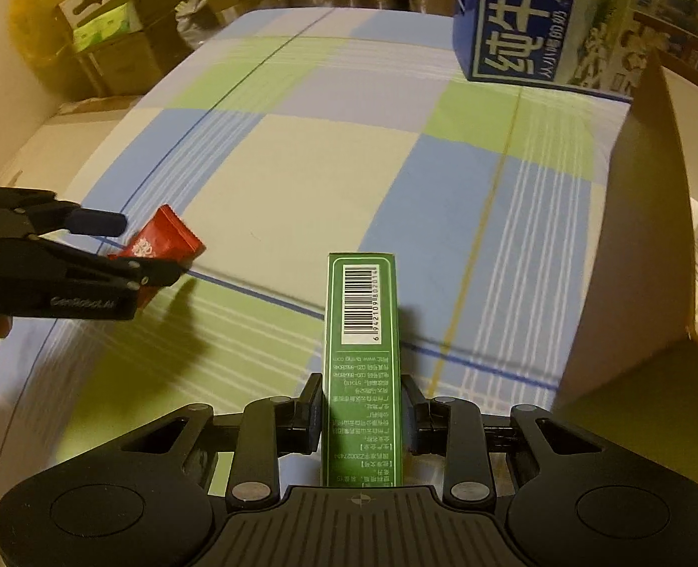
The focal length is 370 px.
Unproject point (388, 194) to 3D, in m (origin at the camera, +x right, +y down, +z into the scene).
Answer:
(0.028, -0.063, 0.261)

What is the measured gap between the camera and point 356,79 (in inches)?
13.43

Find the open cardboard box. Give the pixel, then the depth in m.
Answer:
(661, 249), 0.107 m

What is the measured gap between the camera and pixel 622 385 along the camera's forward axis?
11.1cm

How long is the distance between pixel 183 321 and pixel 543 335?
0.227m

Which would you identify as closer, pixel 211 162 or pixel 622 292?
pixel 622 292

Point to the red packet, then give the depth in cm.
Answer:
(172, 239), 24.3 cm

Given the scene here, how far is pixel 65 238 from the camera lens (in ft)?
0.946

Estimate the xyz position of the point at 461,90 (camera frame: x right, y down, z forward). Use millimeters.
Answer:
(107, -188, 318)

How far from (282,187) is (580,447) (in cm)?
25.8

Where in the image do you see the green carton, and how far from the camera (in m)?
(361, 348), 0.134 m

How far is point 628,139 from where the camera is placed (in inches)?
7.95

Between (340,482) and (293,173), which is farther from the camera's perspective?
(293,173)

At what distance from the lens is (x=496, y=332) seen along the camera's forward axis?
0.203 metres

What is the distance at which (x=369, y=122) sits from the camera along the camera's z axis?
0.995ft

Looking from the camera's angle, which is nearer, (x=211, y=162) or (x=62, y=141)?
(x=211, y=162)

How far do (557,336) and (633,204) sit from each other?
91 mm

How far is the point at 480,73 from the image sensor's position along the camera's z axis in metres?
0.314

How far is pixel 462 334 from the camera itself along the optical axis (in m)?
0.206

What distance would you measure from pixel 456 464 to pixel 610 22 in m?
0.398
